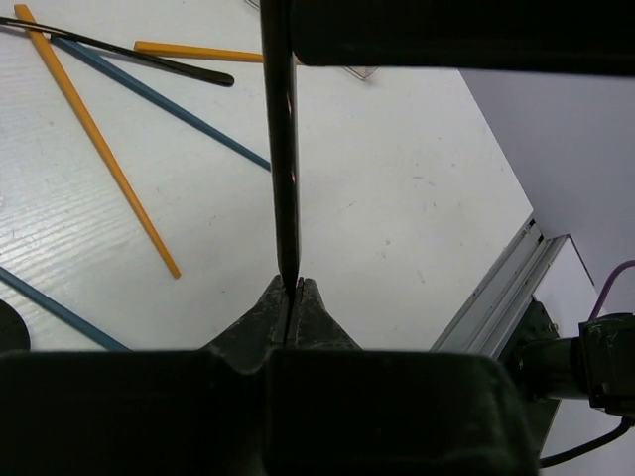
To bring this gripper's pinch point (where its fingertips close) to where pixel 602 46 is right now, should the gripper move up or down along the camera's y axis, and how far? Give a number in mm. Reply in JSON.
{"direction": "up", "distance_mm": 48}

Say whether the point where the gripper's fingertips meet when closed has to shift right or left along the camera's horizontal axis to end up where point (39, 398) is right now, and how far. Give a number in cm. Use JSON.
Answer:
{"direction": "left", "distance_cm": 1.7}

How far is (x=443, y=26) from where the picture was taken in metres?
0.069

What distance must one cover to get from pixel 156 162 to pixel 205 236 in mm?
59

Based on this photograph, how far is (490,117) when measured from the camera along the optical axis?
62.3 centimetres

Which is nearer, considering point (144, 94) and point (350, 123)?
point (144, 94)

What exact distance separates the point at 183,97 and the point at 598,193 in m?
0.597

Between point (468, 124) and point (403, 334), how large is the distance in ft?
1.121

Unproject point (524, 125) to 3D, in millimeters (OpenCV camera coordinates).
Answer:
(331, -180, 597)

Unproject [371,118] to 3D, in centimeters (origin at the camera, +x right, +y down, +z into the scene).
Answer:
(6.5, -13.1, 41.3)

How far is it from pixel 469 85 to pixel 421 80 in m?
0.171

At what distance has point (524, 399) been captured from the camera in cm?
42.0

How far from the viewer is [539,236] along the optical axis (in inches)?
23.48

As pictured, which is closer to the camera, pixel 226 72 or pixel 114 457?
pixel 114 457

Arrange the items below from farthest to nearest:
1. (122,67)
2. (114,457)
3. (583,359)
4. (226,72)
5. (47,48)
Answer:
(583,359), (226,72), (122,67), (47,48), (114,457)

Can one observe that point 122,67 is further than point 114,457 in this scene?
Yes

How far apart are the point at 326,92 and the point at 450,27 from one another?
0.331 meters

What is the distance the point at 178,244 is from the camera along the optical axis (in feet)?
0.830

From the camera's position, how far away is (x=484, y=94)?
0.614 m

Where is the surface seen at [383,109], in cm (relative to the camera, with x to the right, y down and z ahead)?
(8.1, -14.6, 43.0)

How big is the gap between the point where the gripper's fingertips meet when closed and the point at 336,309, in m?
0.172

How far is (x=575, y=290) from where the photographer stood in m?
0.591

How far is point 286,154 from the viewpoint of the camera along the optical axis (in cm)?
10.0

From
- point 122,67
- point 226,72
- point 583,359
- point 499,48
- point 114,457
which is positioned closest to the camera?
point 114,457

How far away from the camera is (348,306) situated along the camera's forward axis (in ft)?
1.060

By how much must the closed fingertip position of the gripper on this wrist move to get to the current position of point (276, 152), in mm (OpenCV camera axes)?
(-3, -40, -50)

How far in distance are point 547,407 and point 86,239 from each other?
1.641ft
